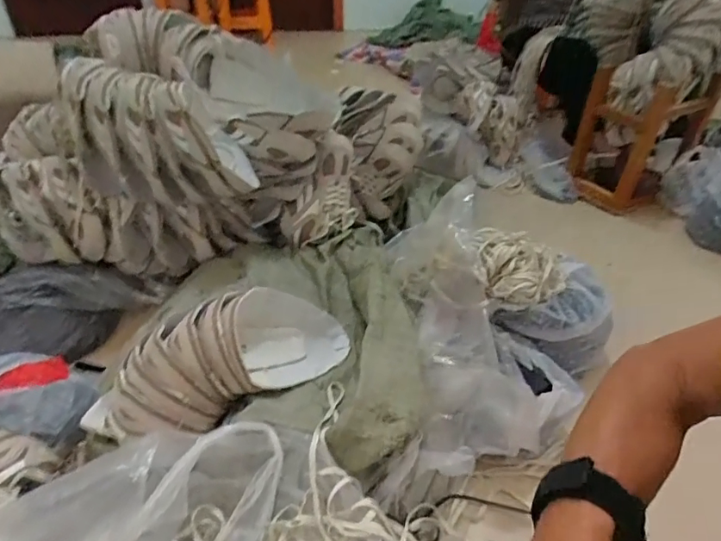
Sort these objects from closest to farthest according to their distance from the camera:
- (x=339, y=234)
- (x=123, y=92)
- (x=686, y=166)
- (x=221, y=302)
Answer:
1. (x=221, y=302)
2. (x=123, y=92)
3. (x=339, y=234)
4. (x=686, y=166)

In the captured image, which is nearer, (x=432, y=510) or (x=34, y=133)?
(x=432, y=510)

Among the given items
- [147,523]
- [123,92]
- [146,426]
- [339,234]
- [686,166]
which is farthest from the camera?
[686,166]

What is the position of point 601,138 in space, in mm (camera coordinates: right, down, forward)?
(723, -396, 1480)

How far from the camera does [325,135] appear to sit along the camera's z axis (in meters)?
1.012

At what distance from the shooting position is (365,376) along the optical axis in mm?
721

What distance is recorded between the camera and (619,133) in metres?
1.469

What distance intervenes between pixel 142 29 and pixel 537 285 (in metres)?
0.884

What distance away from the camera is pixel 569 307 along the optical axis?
87.2 centimetres

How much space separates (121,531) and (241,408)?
0.209 m

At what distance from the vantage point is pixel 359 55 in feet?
8.961

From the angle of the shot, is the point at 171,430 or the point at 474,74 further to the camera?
the point at 474,74

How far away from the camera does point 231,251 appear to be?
3.425ft

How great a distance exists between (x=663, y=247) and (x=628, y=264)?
99mm

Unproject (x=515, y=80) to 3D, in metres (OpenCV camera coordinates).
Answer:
(0.658, -0.806, 2.094)

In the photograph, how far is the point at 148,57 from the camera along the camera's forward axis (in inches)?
38.14

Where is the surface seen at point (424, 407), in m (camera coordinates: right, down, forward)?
(0.093, 0.201, 0.723)

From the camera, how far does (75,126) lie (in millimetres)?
889

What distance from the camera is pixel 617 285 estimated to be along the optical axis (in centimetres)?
142.5

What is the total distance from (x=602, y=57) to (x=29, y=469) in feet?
5.814

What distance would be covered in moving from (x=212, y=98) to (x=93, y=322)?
20.90 inches

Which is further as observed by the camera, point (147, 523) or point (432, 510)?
point (432, 510)

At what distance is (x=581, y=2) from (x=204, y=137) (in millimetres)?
1705
